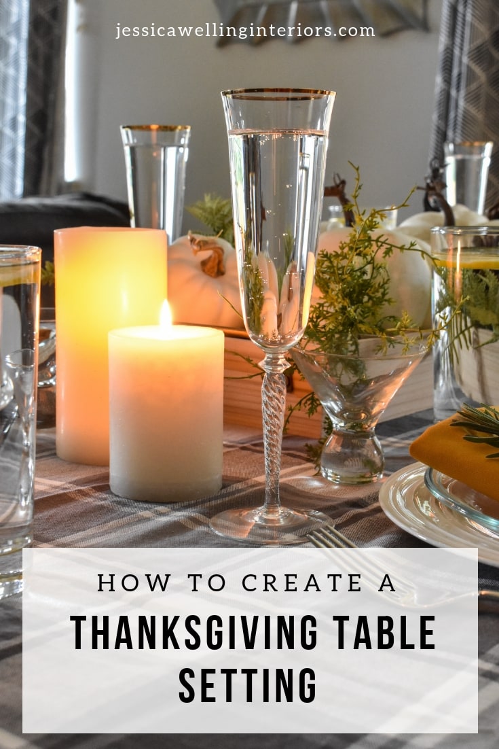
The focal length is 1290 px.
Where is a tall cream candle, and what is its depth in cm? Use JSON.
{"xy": [87, 321], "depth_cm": 83.6}
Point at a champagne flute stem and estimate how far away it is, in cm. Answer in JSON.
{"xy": [272, 428], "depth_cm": 73.5}
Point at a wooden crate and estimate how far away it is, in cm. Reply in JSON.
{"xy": [300, 423], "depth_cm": 90.5}
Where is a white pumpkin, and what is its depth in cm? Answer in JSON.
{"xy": [398, 273], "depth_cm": 92.6}
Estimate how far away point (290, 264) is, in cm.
71.2
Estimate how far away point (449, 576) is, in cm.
65.3
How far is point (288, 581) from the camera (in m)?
0.656
